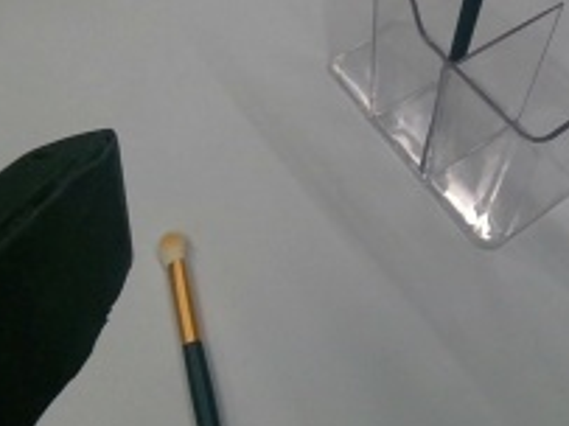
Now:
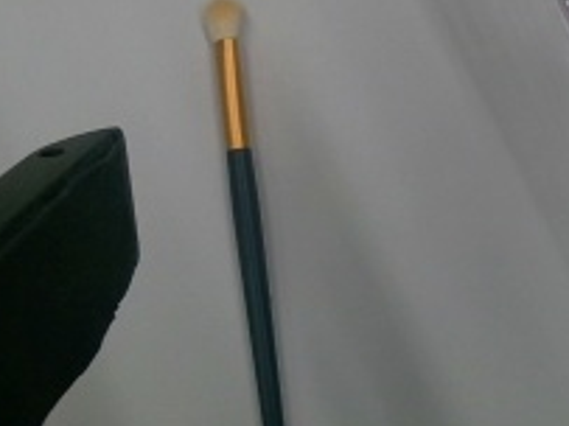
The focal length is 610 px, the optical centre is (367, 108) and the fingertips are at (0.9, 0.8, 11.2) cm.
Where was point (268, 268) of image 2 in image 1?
out of view
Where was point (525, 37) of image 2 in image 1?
[406, 216]
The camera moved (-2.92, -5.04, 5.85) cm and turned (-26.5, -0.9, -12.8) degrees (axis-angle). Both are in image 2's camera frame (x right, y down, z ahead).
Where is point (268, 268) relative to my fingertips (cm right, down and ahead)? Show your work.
Same point in image 1: out of view, so can't triangulate
Estimated depth ≈ 18.5 cm
Right of the camera = (x - centre x) · depth / focal length = (268 - 367) · 18.5 / 610 = -3.0 cm
Down from the camera = (y - centre y) · depth / focal length = (268 - 108) · 18.5 / 610 = 4.9 cm
Offset = (right, down, depth) - fingertips = (-3.0, 4.9, 18.5) - (0.9, 0.8, 11.2) = (-3.9, 4.1, 7.3) cm
Between the fingers? no
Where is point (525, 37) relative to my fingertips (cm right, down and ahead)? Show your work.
Same point in image 1: (406, 216)
Lens distortion: small
Corrected for the turn = (406, 216) rotated by (26.5, 0.9, 12.8) degrees = (424, -62)
Disparity in x = 424 - 525 = -101 px
Pixels from centre = 424 - 367 = 57 px
Depth = (focal length · move right - pixels from centre · move ahead) / disparity = (610 · (-2.92) - 57 · 5.85) / (-101) = (-1781.2 - 333.45) / (-101) = -2114.65 / (-101) = 20.9 cm
Right of the camera = (x - centre x) · depth / focal length = (525 - 367) · 20.9 / 610 = 5.4 cm
Down from the camera = (y - centre y) · depth / focal length = (37 - 108) · 20.9 / 610 = -2.4 cm
Offset = (right, down, depth) - fingertips = (5.4, -2.4, 20.9) - (0.9, 0.8, 11.2) = (4.5, -3.2, 9.7) cm
Between the fingers? no
